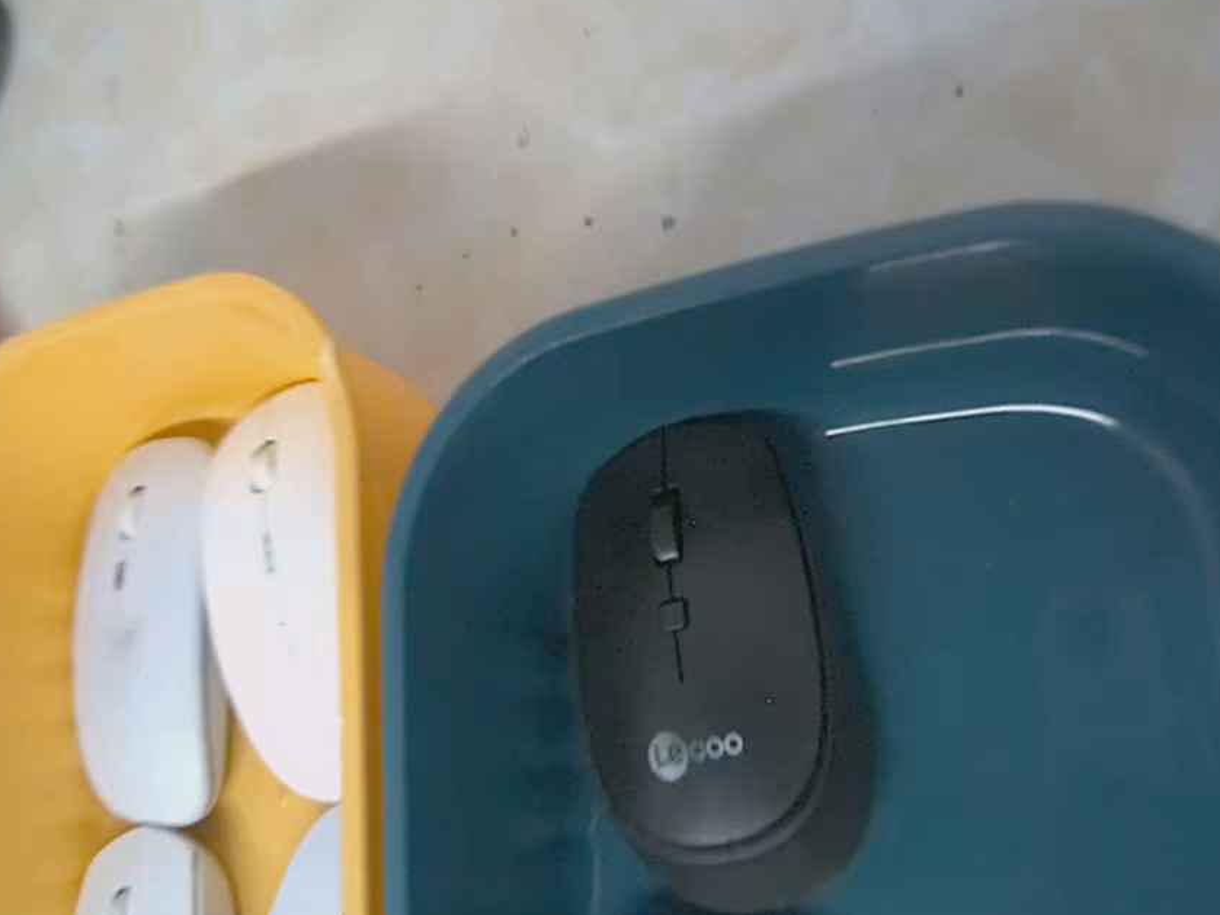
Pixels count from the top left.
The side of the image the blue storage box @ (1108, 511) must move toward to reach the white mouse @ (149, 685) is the left.
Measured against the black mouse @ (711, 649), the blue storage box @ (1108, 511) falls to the right in the image.
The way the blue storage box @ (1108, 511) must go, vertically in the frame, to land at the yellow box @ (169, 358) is up.
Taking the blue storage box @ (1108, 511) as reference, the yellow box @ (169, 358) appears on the left side in the photo.
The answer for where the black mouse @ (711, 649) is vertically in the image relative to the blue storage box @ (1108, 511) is down.
